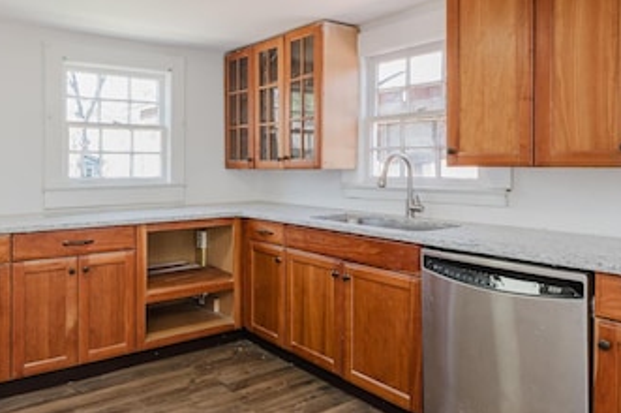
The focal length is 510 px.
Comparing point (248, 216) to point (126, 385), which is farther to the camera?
point (248, 216)

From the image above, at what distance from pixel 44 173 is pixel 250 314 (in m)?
1.79

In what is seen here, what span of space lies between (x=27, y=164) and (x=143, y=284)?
1.18m

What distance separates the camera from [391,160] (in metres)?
3.27

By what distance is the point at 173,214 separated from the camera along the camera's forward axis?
3.30 m

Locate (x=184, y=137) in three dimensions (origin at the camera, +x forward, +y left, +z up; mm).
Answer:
(4007, 1049, 567)

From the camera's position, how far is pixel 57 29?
127 inches

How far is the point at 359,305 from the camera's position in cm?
288

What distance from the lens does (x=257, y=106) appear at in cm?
394

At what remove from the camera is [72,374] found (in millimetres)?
2906

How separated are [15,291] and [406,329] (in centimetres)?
211

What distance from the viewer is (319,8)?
319 centimetres

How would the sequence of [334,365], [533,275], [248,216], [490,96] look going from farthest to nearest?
[248,216], [334,365], [490,96], [533,275]

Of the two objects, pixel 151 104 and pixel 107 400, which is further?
pixel 151 104

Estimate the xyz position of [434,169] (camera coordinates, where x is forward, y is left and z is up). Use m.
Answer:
(3.32, -0.73, 0.24)

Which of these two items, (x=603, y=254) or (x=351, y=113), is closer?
(x=603, y=254)

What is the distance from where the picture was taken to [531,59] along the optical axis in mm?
2420

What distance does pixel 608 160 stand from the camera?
226 cm

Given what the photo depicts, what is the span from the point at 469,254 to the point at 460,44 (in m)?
1.05

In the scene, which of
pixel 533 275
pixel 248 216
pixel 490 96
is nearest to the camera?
pixel 533 275

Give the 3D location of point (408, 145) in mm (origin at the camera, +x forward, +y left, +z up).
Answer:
(3476, -602, 410)

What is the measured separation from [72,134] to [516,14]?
2852mm

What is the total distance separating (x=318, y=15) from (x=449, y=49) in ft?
3.43
